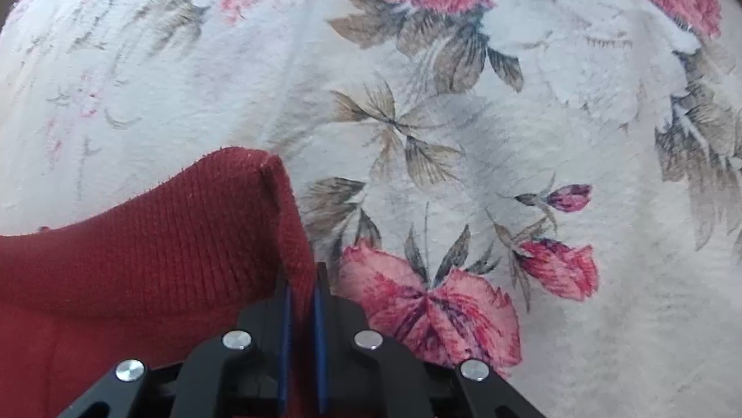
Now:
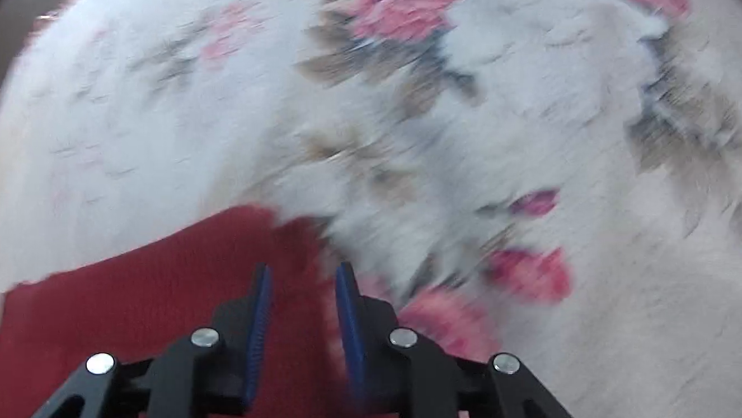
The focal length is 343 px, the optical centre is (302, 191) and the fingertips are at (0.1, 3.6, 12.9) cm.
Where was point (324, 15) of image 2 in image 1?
out of view
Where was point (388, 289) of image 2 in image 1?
[420, 267]
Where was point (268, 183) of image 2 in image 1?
[294, 140]
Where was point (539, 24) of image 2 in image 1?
[581, 18]
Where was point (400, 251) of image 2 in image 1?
[434, 229]
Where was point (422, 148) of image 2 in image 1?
[459, 124]
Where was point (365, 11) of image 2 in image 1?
out of view
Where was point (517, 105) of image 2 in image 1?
[558, 94]
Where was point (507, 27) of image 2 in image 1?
[549, 15]
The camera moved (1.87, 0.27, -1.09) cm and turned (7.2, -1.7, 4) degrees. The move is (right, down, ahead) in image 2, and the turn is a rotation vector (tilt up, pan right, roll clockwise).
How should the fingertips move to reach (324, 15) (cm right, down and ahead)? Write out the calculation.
In image 1: out of view, so can't triangulate
Depth by eye ~ 23.1 cm
Right of the camera ~ 1.6 cm
Down from the camera ~ -13.0 cm
Offset = (right, down, depth) - fingertips = (1.6, -13.0, 23.1) - (0.1, 3.6, 12.9) = (1.5, -16.6, 10.2) cm
Between the fingers? no
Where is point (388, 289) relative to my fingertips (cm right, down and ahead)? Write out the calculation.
In image 1: (420, 267)
Lens distortion: small
Without the rotation = (420, 267) rotated by (-7.2, 1.7, -4) degrees = (443, 306)
Parallax in x = 443 - 388 = 55 px
Pixels from centre = 443 - 302 = 141 px
Depth = (focal length * move right - pixels from centre * move ahead) / parallax = (343 * 1.87 - 141 * (-1.09)) / 55 = (641.41 - (-153.69)) / 55 = 795.1 / 55 = 14.5 cm
Right of the camera ~ 3.8 cm
Down from the camera ~ 4.4 cm
Offset = (right, down, depth) - fingertips = (3.8, 4.4, 14.5) - (0.1, 3.6, 12.9) = (3.7, 0.8, 1.6) cm
Between the fingers? maybe
